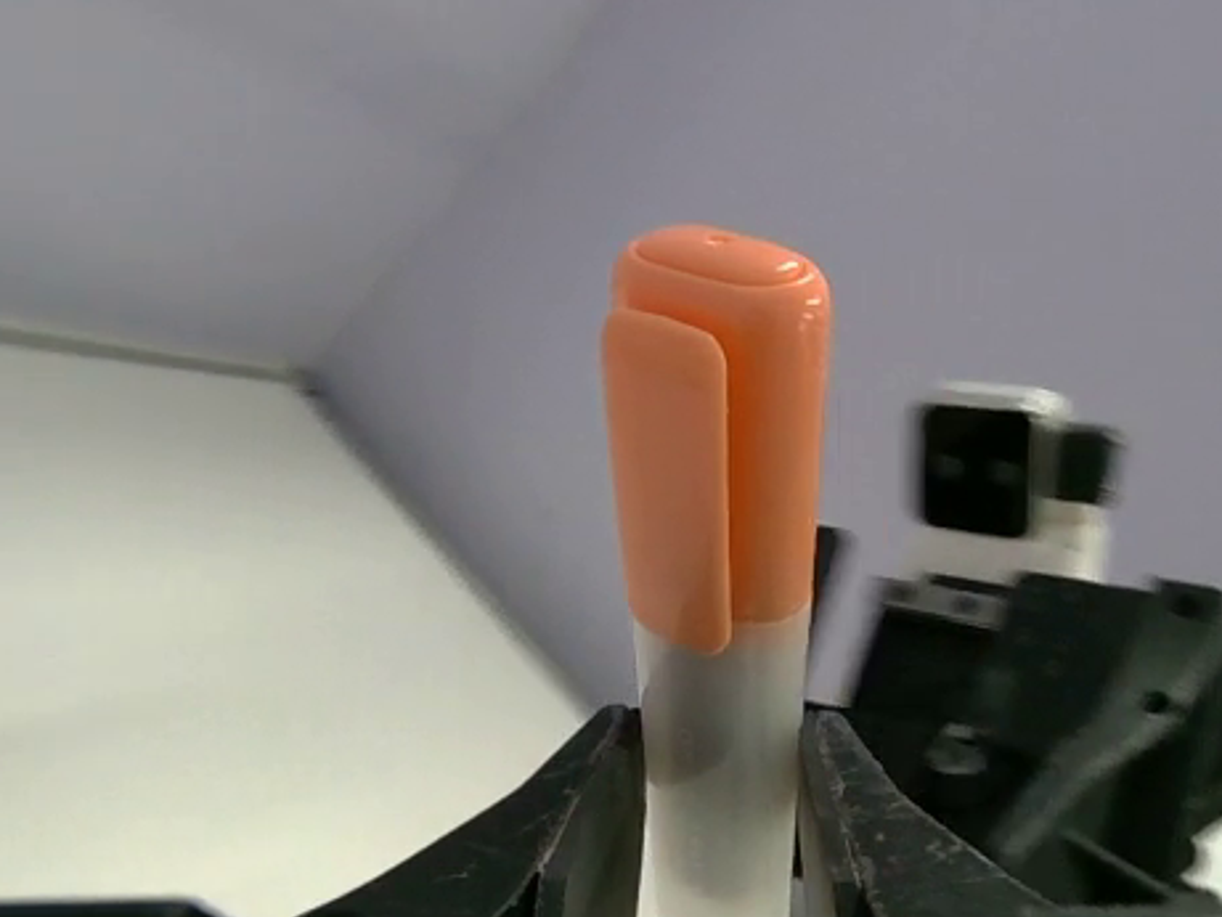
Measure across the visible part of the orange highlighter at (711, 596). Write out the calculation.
Real size ≈ 2.2 cm
Endpoints: (629, 591), (809, 603)
Size in the image = √((809 - 629)² + (603 - 591)²) = 180 px
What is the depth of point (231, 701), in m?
0.56
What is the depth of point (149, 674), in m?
0.53
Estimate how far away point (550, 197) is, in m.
0.87
